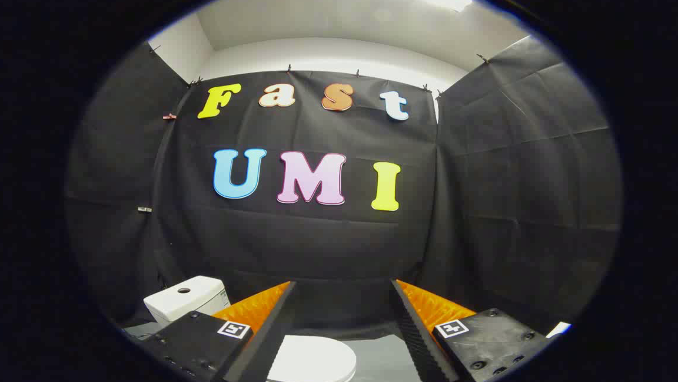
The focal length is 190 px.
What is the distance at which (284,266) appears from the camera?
92.5cm

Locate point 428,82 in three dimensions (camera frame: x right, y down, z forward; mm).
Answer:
(716, -1044, 1179)

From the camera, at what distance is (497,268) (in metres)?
0.54

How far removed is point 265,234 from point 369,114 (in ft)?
3.26

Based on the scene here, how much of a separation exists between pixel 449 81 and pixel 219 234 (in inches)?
87.31

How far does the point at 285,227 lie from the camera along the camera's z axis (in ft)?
3.09

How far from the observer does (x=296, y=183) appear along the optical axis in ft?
3.19

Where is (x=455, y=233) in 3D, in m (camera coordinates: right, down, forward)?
(0.632, 0.260, 0.862)

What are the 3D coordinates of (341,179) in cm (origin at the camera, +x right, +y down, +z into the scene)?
(1.1, -7.0, 100.0)

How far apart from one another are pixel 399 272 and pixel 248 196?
99.9 cm

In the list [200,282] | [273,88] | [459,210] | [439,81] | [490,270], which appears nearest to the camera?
[200,282]

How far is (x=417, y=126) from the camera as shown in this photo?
3.601 feet

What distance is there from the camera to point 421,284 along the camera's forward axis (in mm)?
972

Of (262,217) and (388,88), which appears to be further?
(388,88)

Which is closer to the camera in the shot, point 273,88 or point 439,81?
point 273,88

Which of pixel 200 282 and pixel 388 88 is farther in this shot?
pixel 388 88

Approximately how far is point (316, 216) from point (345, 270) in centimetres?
37.8

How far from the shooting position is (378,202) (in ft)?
3.31

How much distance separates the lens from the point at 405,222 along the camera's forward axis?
1.02 metres

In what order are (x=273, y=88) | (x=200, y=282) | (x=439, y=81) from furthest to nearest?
1. (x=439, y=81)
2. (x=273, y=88)
3. (x=200, y=282)

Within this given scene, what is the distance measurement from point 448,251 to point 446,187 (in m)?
0.43

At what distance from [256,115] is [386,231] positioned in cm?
108.6

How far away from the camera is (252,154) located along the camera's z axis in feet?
3.14
